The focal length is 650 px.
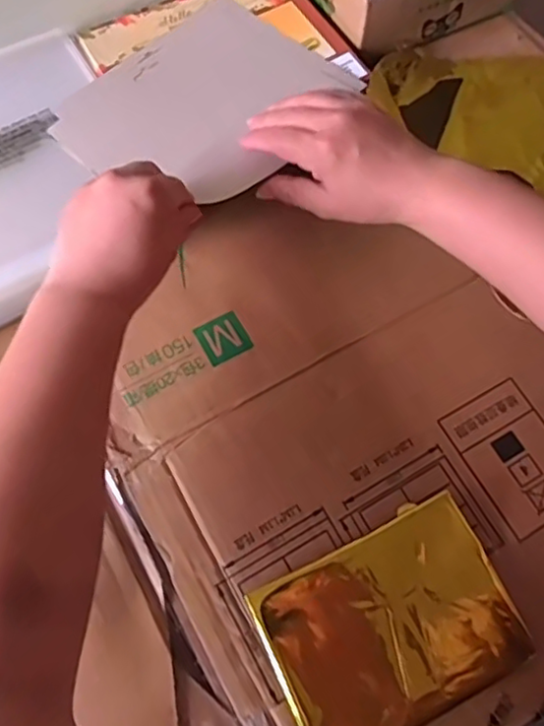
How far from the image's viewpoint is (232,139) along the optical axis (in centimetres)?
47.8

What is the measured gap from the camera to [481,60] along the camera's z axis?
57.7 cm

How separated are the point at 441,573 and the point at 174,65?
0.437 metres

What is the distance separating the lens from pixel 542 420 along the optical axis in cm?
46.4

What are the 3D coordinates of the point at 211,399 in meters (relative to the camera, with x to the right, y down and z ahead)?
(-0.042, 0.025, 0.449)

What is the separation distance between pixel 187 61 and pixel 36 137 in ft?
0.464

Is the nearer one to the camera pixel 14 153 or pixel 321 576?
pixel 321 576

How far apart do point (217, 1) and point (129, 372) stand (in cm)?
34.7

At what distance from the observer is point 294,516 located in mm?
428

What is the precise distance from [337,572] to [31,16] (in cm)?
59.5

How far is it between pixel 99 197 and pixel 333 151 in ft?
0.508

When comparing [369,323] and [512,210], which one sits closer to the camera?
[512,210]

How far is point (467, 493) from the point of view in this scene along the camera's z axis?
44.3cm

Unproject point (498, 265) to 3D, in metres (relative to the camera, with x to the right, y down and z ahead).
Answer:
(0.143, -0.062, 0.412)

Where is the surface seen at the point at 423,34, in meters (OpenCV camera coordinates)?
(0.136, -0.295, 0.569)

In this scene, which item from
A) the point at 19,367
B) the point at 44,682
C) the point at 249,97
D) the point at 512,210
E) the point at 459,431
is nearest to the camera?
the point at 44,682

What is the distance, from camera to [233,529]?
42.1cm

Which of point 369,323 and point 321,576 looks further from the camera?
point 369,323

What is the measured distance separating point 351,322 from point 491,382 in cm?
10.8

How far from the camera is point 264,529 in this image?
424mm

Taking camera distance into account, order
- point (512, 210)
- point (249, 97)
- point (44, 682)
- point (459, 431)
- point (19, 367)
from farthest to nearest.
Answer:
point (249, 97), point (459, 431), point (512, 210), point (19, 367), point (44, 682)

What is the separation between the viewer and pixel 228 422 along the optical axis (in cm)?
44.2

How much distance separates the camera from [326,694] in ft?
1.276
